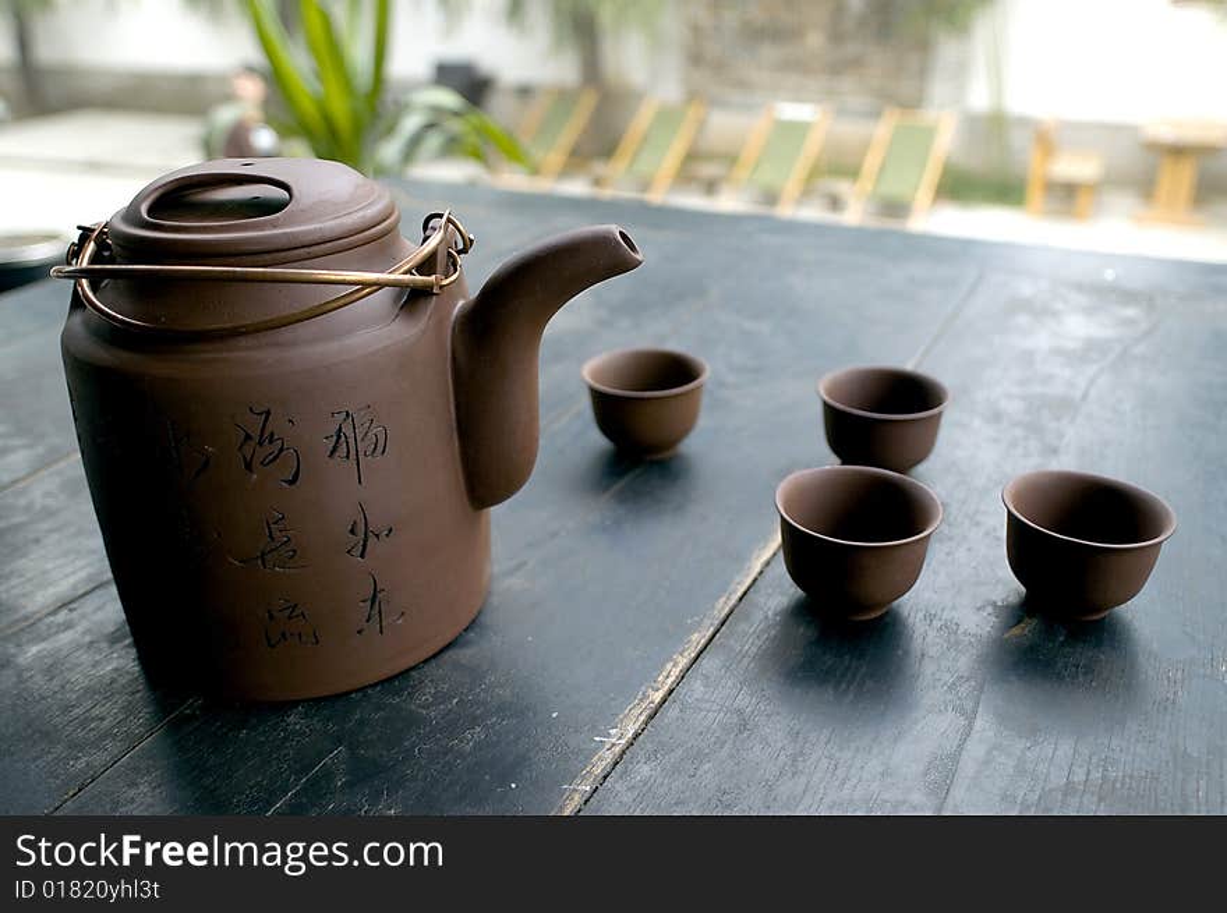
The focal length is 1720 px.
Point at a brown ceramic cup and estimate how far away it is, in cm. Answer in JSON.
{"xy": [1082, 540], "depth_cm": 63.5}
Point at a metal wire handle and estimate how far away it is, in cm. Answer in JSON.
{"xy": [307, 276], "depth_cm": 53.1}
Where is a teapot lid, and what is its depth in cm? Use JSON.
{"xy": [251, 212], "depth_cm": 55.0}
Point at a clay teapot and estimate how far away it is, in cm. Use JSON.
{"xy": [301, 418], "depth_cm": 54.3}
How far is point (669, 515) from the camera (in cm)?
70.9
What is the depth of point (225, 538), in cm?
55.5
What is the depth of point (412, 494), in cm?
57.4
